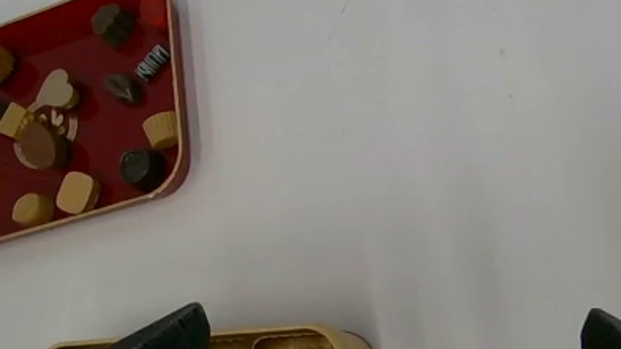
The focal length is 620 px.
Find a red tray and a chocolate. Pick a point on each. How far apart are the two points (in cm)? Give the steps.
Red tray: pixel (51, 38), depth ≈ 45.1 cm
Chocolate: pixel (143, 165), depth ≈ 39.2 cm
Offset across the image ≈ 13.8 cm
Depth offset = 45.1 − 39.2 = 5.9 cm
Total distance = √(offset across the image² + depth offset²) = √(13.8² + 5.9²) = 15.0 cm
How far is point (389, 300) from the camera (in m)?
0.349
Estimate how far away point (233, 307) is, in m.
0.374
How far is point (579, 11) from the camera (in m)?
0.355
